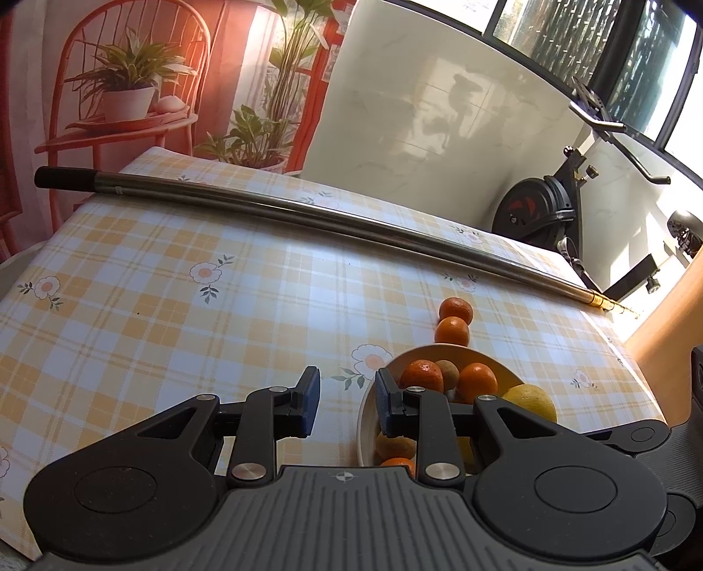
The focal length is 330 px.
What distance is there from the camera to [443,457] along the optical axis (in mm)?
64

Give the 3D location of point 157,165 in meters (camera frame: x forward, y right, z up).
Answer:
(0.420, -0.290, 0.206)

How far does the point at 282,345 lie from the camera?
0.866ft

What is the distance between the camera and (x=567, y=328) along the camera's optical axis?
42.8 cm

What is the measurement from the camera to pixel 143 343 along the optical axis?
218 millimetres

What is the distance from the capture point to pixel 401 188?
151.6 centimetres

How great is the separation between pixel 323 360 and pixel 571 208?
124.5 cm

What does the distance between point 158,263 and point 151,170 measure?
223 mm

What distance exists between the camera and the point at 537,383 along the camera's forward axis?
322 mm

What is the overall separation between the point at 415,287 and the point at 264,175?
297mm

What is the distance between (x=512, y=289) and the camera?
453mm

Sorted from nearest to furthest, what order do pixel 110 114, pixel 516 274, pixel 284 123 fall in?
pixel 516 274 < pixel 110 114 < pixel 284 123

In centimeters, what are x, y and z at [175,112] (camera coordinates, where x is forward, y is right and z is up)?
(67.6, -44.3, 48.5)

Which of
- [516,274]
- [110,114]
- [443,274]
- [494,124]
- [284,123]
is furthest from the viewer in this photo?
[494,124]

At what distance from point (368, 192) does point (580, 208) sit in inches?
37.95

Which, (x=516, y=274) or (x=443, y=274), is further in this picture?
(x=516, y=274)

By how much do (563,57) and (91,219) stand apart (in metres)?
2.08

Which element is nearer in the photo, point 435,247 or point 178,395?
point 178,395

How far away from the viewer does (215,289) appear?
0.928 feet

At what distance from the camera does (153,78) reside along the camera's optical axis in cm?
55.9

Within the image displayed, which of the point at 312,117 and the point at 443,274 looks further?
the point at 312,117

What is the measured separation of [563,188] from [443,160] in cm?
59.1

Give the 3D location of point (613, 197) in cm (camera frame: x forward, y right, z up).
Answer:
(102.6, 117.4, 43.7)
